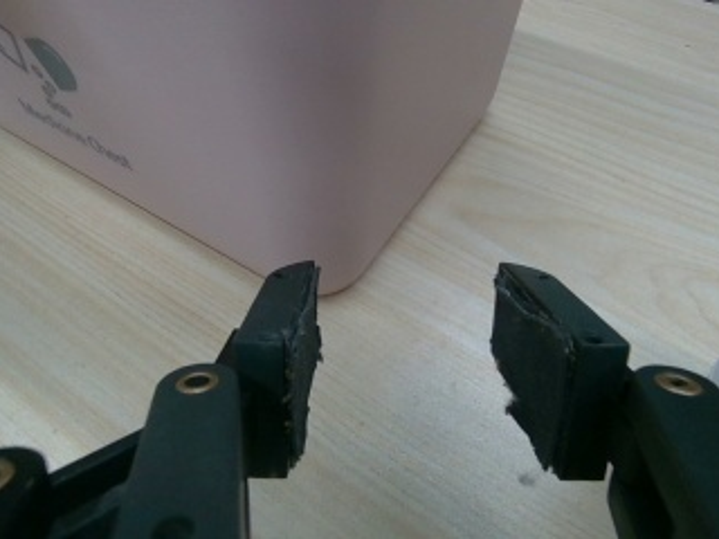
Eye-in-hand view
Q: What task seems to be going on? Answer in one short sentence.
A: An open gripper is positioned near a container on a table, perhaps to grasp something.
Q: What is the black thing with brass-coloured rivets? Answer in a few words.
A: A two-fingered gripper
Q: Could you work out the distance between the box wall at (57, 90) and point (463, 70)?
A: About 13.7 centimetres, straight-line.
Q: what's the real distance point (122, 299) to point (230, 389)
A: roughly 12.3 centimetres
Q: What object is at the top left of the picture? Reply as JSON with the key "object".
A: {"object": "pink box or container"}
